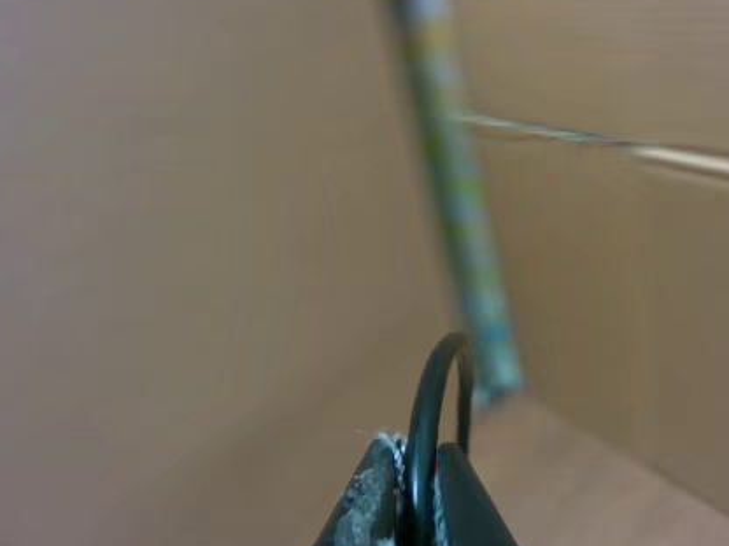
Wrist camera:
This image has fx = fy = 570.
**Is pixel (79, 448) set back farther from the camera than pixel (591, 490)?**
No

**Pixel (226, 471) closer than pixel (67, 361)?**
No

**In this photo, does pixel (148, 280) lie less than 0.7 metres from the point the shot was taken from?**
Yes

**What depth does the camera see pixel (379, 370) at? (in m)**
0.655 metres

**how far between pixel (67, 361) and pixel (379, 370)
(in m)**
0.313 metres

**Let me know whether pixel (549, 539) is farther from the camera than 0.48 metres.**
Yes

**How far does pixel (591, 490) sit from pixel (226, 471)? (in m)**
0.428 metres

